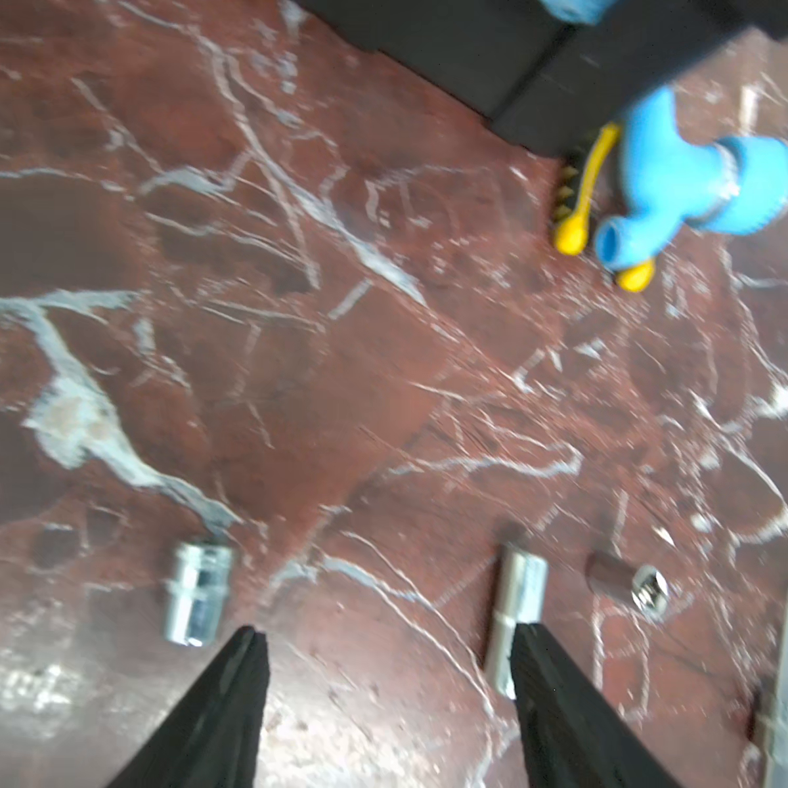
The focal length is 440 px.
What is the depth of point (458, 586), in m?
0.173
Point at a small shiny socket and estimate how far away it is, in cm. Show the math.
Location: (203, 562)
Endpoints: (167, 589), (226, 598)
Size in the image = √((226 - 167)² + (598 - 589)²) = 60 px
True size ≈ 1.6 cm
Depth = focal length · true size / size in the image = 440 · 1.6 / 60 = 11.7 cm
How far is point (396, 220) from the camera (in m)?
0.175
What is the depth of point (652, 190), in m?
0.186
